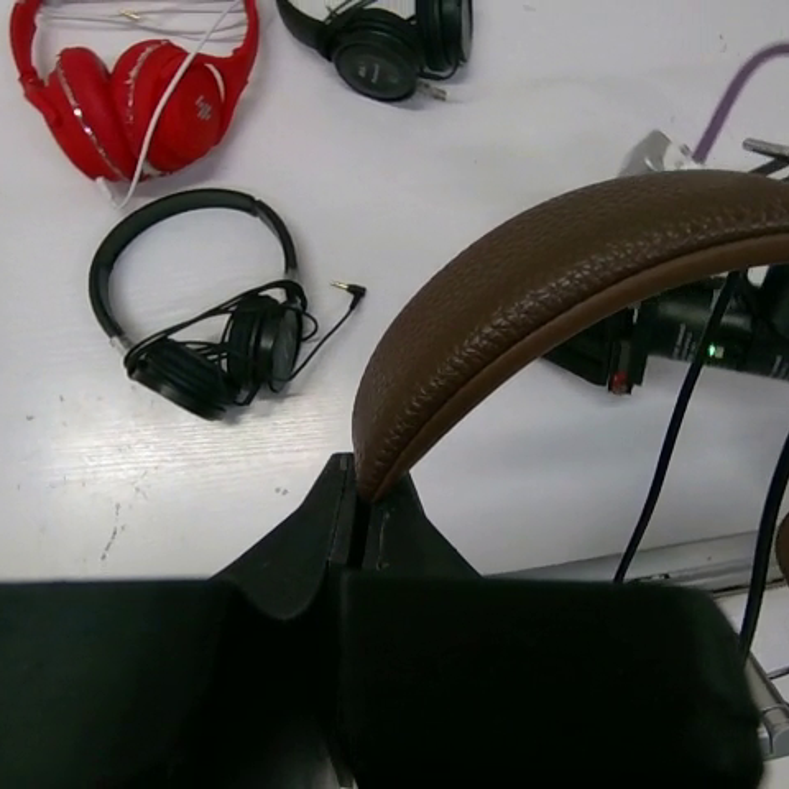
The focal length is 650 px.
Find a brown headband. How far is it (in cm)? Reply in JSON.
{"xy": [600, 247], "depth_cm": 9.5}
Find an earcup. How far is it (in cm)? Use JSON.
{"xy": [89, 132], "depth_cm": 42.3}
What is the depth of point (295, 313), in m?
0.45
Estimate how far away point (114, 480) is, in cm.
46.4
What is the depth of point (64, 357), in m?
0.47
